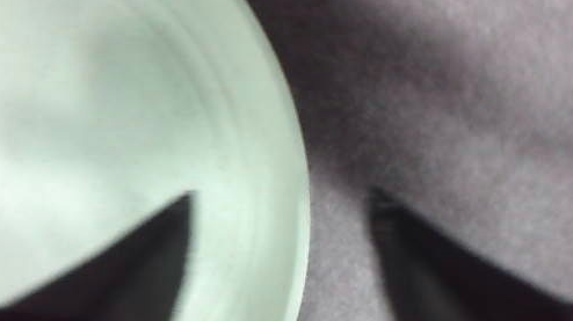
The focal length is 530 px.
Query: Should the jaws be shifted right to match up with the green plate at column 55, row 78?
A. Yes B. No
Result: B
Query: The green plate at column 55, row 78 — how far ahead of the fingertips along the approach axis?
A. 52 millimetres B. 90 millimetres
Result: A
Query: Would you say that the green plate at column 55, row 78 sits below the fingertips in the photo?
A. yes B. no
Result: B
